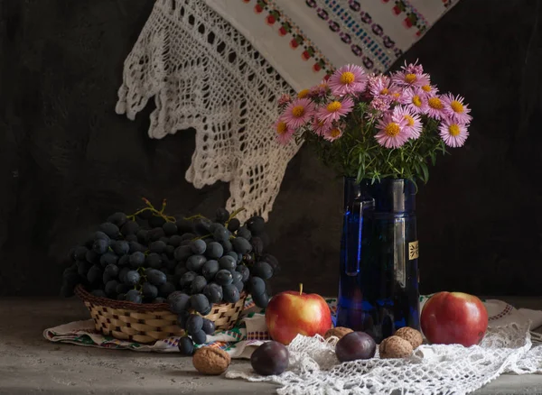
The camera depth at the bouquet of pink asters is 3.8 feet.
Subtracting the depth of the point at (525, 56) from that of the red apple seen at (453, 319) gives -0.9 feet.
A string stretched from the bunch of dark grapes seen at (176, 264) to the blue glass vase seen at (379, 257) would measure 0.8 feet.
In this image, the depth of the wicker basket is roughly 3.9 feet.
